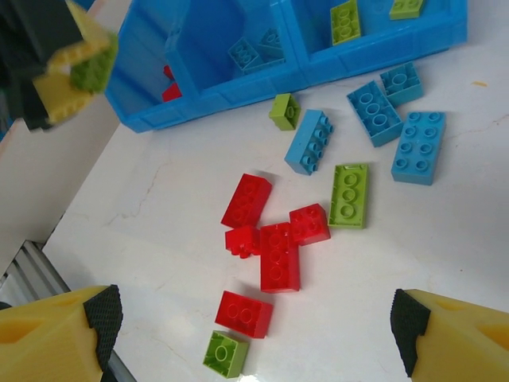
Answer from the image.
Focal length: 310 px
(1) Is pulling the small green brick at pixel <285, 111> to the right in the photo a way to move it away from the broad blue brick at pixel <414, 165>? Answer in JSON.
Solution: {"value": "no"}
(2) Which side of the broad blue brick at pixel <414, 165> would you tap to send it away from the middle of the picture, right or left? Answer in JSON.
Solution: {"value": "left"}
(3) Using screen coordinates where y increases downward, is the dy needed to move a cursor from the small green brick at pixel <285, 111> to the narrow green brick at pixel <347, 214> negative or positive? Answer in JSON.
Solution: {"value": "positive"}
